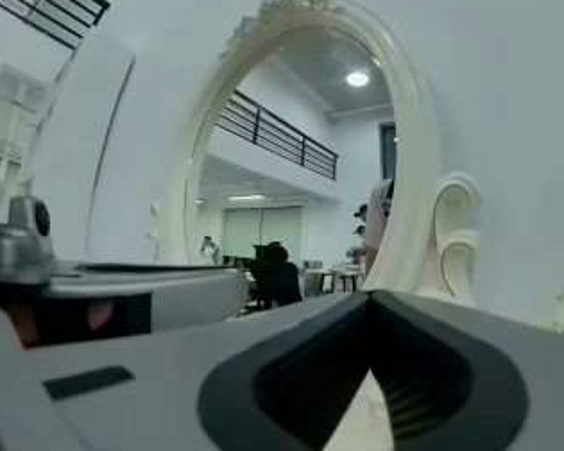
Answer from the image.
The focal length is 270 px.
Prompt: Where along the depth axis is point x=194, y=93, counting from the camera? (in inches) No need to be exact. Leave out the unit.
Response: 23

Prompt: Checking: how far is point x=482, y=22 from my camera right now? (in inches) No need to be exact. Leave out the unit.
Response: 9

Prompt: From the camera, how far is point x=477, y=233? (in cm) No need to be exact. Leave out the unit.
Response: 24

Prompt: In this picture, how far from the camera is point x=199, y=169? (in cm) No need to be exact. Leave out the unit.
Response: 60

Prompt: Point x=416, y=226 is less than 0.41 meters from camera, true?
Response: yep

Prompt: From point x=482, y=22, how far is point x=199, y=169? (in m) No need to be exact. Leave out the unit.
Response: 0.61

